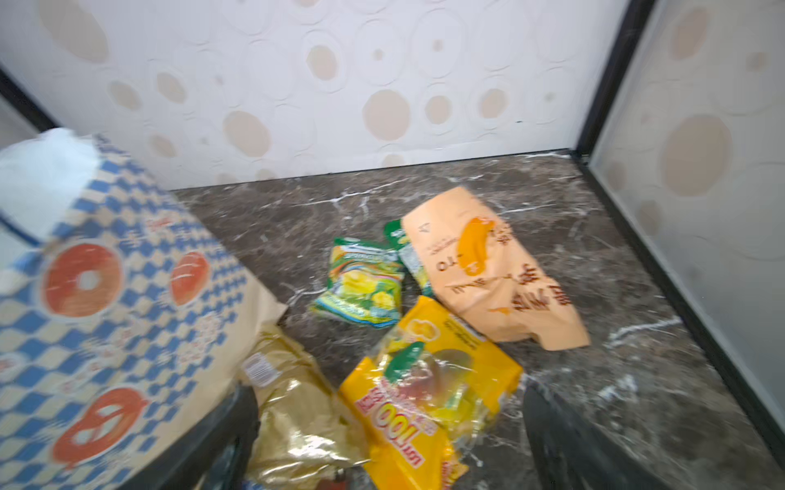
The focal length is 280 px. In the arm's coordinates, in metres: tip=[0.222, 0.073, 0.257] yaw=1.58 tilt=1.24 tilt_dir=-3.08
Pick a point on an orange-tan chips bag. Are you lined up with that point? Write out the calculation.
Orange-tan chips bag: at (489, 281)
Spot straight below the gripper: (424, 473)
Offset right in the image ≈ 0.100 m
Offset up in the image ≈ 0.184 m
Image right, in the arm's axes = (cos(yaw), sin(yaw)) = (cos(1.58), sin(1.58)) = (-0.009, 1.000)
Image up, in the arm's axes = (-sin(yaw), cos(yaw)) = (-1.000, -0.009)
Move = offset right × image right + offset up × image up = 0.100 × (-0.009, 1.000) + 0.184 × (-1.000, -0.009) = (-0.185, 0.098) m
Target = tip + move = (0.222, 0.073) + (-0.185, 0.098) = (0.037, 0.171) m
Distance to move = √((-0.185)² + 0.098²) = 0.209 m
Lined up (within 0.02 m)? 0.209 ≥ 0.02, so no
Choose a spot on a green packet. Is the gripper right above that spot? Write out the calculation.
Green packet: at (361, 298)
Spot straight below the gripper: (424, 473)
Offset right in the image ≈ -0.072 m
Offset up in the image ≈ 0.181 m
Image right, in the arm's axes = (cos(yaw), sin(yaw)) = (cos(1.58), sin(1.58)) = (-0.009, 1.000)
Image up, in the arm's axes = (-sin(yaw), cos(yaw)) = (-1.000, -0.009)
Move = offset right × image right + offset up × image up = -0.072 × (-0.009, 1.000) + 0.181 × (-1.000, -0.009) = (-0.180, -0.074) m
Target = tip + move = (0.222, 0.073) + (-0.180, -0.074) = (0.042, -0.001) m
Distance to move = √((-0.180)² + (-0.074)²) = 0.195 m
Lined up (within 0.02 m)? 0.195 ≥ 0.02, so no
